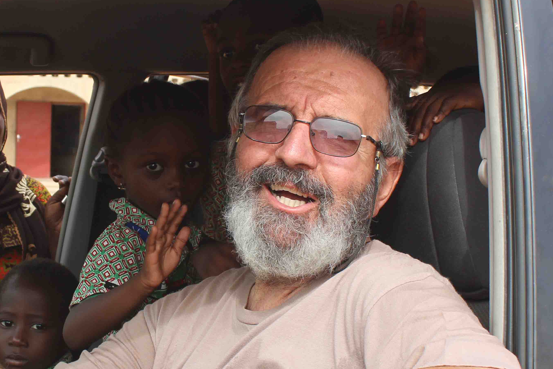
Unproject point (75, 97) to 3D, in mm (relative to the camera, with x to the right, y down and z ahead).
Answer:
(-6902, -2992, 27053)

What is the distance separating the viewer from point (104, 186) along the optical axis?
3384 millimetres

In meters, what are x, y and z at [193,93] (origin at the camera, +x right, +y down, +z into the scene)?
(-0.31, -0.34, 2.97)

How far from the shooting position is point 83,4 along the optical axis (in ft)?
8.36

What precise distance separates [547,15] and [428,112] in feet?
2.09

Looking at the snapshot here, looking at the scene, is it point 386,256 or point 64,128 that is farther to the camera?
point 64,128

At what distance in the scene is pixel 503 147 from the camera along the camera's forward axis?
130 cm

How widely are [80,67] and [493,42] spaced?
231 cm

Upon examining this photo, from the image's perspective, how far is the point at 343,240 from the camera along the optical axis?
1675mm

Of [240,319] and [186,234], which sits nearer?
[240,319]

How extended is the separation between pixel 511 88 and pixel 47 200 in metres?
3.14

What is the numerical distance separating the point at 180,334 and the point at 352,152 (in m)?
0.56

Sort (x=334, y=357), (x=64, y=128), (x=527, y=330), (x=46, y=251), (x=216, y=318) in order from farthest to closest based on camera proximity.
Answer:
(x=64, y=128), (x=46, y=251), (x=216, y=318), (x=334, y=357), (x=527, y=330)

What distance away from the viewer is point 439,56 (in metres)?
2.87

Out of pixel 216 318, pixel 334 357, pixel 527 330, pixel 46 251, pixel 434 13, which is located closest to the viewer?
pixel 527 330

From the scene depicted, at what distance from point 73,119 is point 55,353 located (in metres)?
26.6

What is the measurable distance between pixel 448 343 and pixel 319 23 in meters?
1.00

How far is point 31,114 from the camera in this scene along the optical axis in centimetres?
2735

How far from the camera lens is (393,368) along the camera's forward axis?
135cm

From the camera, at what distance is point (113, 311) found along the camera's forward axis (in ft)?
7.32

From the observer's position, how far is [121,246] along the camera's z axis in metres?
2.50

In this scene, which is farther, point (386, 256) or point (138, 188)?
point (138, 188)

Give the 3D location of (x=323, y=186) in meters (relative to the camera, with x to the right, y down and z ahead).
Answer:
(0.10, 0.00, 1.72)
